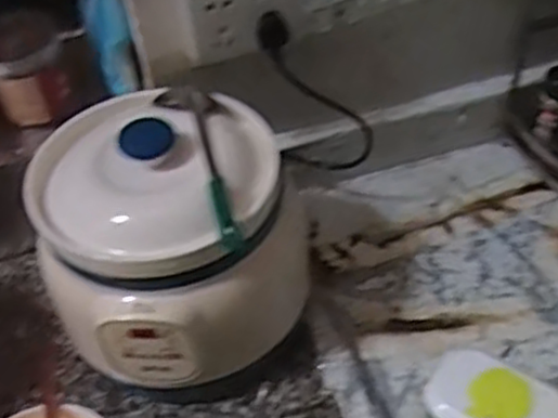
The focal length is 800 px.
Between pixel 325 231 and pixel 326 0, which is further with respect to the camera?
pixel 325 231

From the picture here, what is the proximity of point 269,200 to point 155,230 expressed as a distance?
0.095 meters

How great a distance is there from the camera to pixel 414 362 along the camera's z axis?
780 millimetres

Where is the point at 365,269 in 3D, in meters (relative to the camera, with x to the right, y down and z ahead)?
(0.093, 0.065, 0.857)

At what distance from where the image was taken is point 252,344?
2.363 feet

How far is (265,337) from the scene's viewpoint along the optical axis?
728 millimetres

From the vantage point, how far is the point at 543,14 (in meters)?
0.845

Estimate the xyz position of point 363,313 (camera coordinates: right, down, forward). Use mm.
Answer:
(87, 107, 821)

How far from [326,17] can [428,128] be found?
0.202 m

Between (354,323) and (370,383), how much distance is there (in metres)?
0.074

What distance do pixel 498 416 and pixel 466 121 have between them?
0.398m

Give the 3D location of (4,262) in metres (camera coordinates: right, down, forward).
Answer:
(-0.297, 0.058, 0.888)

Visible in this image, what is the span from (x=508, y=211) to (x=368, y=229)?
0.531 feet

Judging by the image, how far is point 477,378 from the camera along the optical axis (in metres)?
0.665

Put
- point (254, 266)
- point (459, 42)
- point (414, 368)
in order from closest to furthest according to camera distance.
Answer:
1. point (254, 266)
2. point (414, 368)
3. point (459, 42)

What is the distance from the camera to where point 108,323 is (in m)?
0.652

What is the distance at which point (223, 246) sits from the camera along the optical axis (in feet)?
2.049

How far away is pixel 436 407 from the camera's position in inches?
26.14

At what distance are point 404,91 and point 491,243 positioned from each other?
0.194 meters

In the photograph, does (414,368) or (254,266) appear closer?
(254,266)

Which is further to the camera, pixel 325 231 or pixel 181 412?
pixel 325 231

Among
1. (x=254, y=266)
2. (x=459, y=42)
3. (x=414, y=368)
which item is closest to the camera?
(x=254, y=266)

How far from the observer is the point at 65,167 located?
69.8 centimetres
